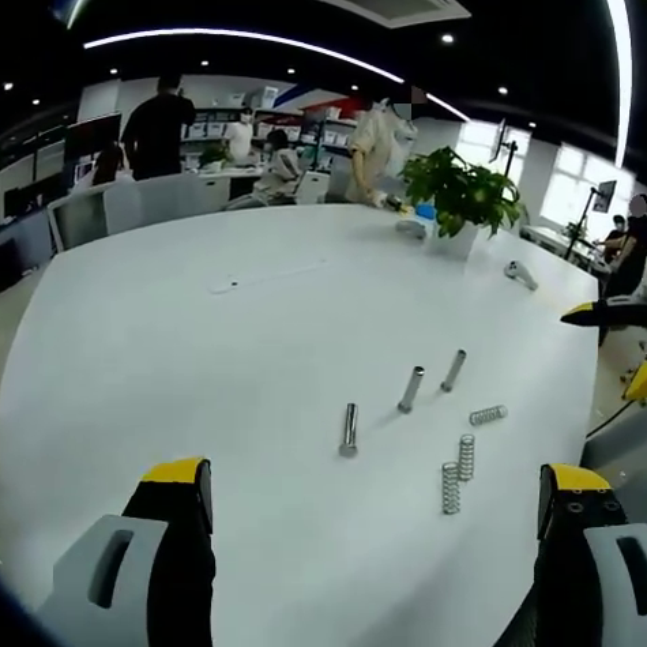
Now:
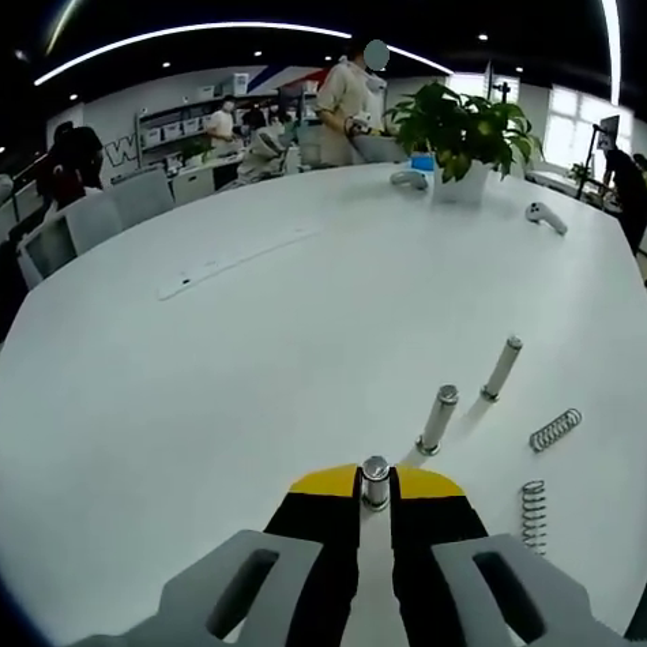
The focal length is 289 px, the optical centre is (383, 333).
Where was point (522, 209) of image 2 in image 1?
[502, 265]
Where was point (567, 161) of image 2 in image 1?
[563, 219]
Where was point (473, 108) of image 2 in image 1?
[474, 175]
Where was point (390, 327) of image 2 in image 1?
[386, 340]
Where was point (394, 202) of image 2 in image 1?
[396, 246]
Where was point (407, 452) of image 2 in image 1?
[391, 410]
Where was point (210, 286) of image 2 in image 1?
[253, 291]
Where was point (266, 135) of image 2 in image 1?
[286, 157]
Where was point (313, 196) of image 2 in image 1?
[330, 231]
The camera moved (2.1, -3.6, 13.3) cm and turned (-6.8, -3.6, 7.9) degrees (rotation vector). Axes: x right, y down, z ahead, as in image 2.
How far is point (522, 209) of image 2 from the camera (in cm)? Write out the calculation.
In image 1: (502, 265)
Lens distortion: too large to triangulate
Depth by eye ≈ 75.5 cm
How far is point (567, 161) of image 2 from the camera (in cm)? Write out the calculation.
In image 1: (563, 219)
Lens distortion: too large to triangulate
Depth by eye ≈ 360.2 cm
